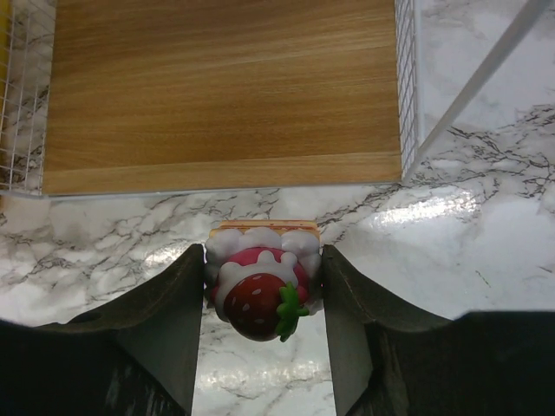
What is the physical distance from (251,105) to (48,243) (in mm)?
215

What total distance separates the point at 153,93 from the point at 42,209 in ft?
0.482

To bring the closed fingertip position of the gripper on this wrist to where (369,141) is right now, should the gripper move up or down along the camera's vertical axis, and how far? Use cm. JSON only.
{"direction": "up", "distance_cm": 6.6}

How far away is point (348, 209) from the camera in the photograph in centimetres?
24.4

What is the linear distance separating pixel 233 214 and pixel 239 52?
124 millimetres

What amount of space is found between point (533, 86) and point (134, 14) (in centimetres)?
31.0

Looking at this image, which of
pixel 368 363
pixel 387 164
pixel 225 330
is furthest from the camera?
pixel 225 330

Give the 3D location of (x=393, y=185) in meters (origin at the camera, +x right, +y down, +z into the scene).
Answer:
(0.080, -0.017, 0.239)

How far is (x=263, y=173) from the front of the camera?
0.247 meters

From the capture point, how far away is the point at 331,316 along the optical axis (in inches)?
4.85

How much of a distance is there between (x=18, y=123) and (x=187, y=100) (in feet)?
0.589

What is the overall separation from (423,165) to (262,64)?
139mm

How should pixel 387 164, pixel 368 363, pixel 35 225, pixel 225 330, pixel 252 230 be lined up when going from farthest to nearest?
pixel 35 225, pixel 225 330, pixel 387 164, pixel 252 230, pixel 368 363

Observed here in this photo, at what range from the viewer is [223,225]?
6.13 inches

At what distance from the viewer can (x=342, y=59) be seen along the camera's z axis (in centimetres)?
24.1

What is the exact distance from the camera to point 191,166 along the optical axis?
0.259 metres

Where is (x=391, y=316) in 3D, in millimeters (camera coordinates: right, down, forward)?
(24, 23, 73)

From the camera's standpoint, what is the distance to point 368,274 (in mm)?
236

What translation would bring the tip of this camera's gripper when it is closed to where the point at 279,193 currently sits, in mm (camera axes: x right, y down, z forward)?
(6, -32, 107)

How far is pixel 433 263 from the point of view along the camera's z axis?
22.8 centimetres

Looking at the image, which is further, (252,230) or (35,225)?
(35,225)

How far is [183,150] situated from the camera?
0.262 meters

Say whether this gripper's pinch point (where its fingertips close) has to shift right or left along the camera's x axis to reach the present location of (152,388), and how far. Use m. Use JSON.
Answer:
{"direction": "left", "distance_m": 0.025}

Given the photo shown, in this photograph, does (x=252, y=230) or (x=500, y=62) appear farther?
(x=500, y=62)

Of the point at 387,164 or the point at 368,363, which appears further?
the point at 387,164

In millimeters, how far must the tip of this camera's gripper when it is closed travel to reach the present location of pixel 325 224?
105

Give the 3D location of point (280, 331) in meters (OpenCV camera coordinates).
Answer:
(0.000, 0.043, 0.121)
